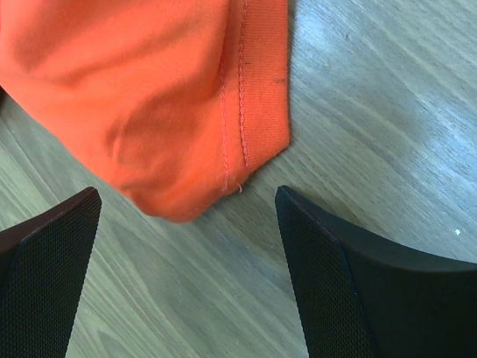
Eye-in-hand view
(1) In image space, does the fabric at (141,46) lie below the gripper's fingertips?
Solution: no
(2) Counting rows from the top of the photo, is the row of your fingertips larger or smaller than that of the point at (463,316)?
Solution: smaller
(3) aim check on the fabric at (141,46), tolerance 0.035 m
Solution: no
